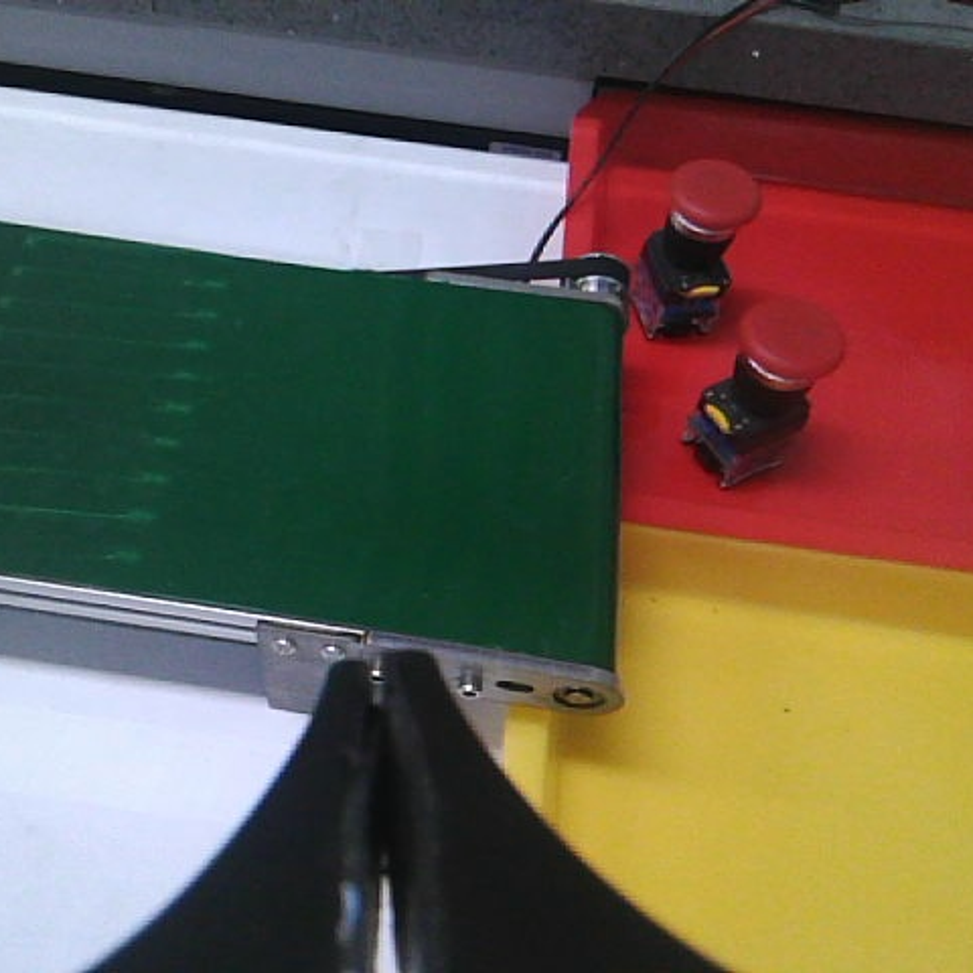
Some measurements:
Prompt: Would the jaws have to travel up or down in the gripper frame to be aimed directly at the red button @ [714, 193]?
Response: It's up.

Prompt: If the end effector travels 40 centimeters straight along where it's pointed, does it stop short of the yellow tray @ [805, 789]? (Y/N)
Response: N.

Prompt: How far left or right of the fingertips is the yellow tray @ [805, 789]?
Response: 5.8 inches right, roughly.

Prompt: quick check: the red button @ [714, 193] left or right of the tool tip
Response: Easy: right.

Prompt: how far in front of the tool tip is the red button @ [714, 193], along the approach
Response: Roughly 12.8 inches.

